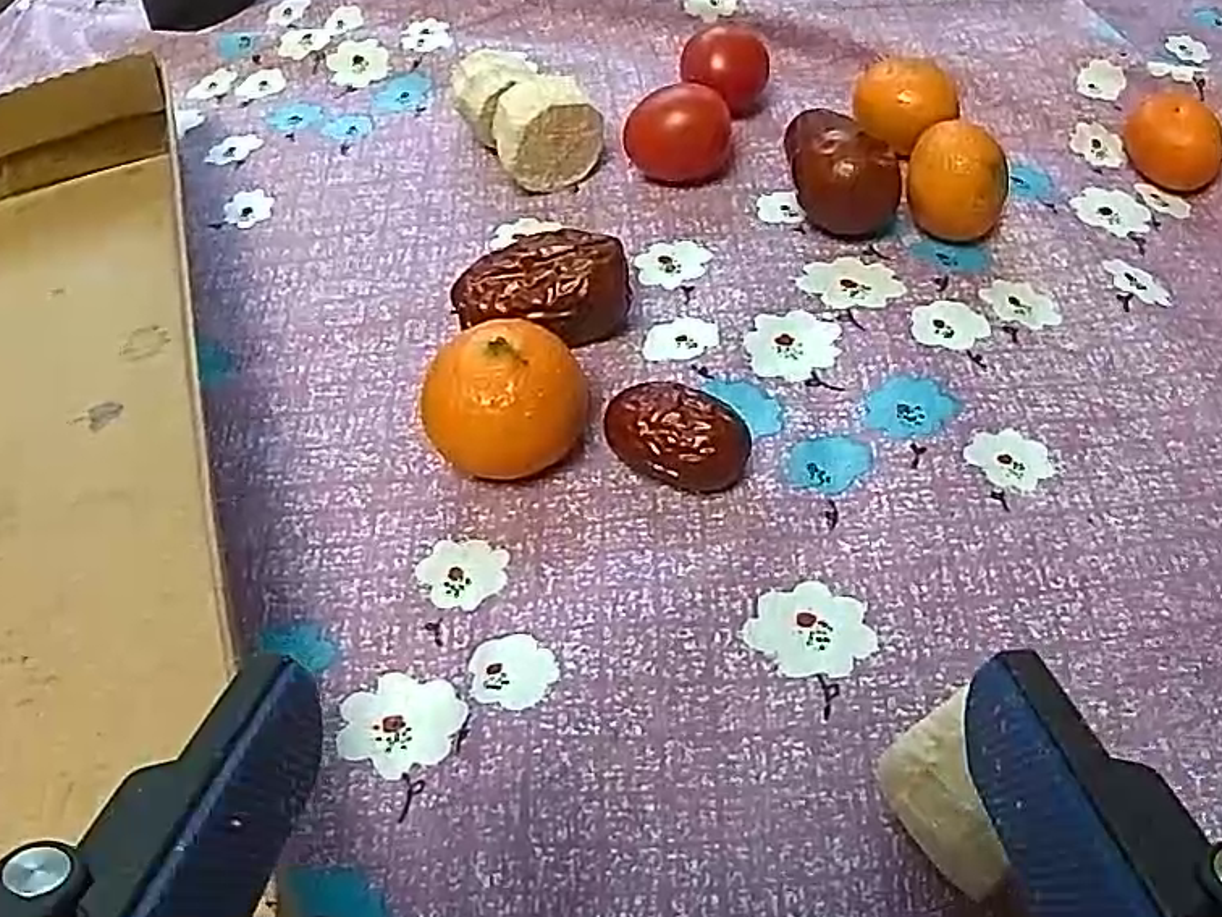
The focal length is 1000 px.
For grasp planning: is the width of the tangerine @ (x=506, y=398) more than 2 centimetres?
Yes.
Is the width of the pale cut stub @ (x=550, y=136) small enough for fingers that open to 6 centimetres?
Yes.
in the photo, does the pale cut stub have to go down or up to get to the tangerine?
Down.
